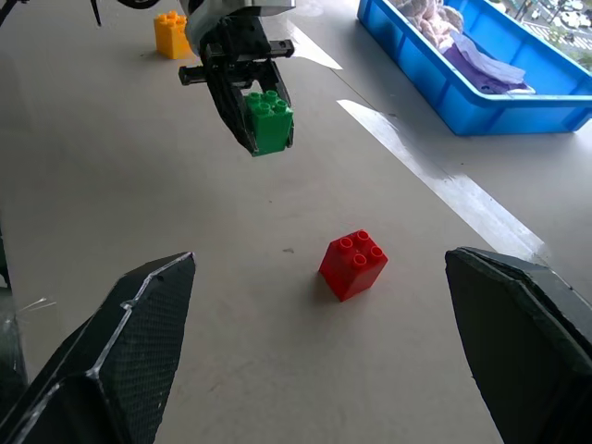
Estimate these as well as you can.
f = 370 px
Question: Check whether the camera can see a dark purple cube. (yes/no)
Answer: no

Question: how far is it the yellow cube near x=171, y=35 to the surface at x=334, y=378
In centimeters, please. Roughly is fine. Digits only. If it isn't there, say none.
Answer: 38

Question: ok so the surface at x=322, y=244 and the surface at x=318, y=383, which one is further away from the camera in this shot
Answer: surface at x=322, y=244

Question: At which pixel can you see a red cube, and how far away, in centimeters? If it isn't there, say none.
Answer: x=353, y=265, 23 centimetres

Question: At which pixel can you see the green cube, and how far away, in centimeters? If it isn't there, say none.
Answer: x=269, y=123, 25 centimetres

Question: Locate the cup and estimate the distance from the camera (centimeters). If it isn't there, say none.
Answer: none

